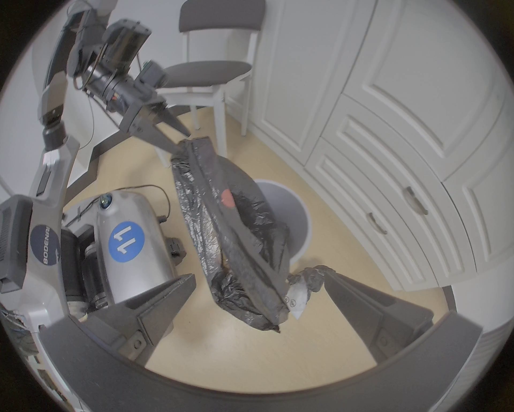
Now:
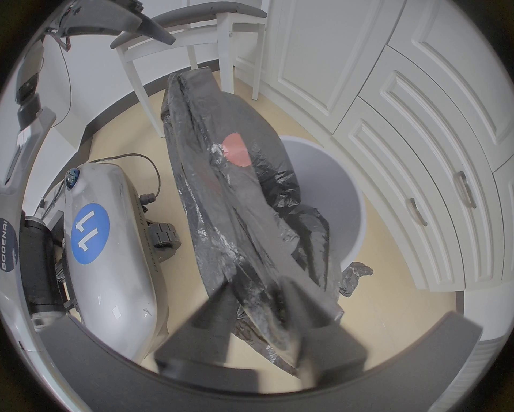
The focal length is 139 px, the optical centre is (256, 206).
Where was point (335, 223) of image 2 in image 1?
[295, 235]
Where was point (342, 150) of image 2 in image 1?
[313, 178]
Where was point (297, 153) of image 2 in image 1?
[268, 189]
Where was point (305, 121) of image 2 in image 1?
[284, 155]
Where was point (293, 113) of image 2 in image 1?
[274, 148]
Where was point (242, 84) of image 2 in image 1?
[233, 120]
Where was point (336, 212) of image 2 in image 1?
[296, 227]
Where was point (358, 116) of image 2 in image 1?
[322, 151]
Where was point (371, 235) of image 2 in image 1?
[341, 245]
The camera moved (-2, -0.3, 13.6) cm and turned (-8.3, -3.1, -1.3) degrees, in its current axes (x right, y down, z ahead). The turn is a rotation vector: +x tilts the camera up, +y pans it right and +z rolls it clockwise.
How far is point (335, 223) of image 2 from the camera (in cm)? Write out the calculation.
Same point in image 1: (295, 235)
Lens distortion: too large to triangulate
Depth by eye ≈ 23.8 cm
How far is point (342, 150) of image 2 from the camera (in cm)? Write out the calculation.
Same point in image 1: (313, 178)
Lens distortion: too large to triangulate
Depth by eye ≈ 46.4 cm
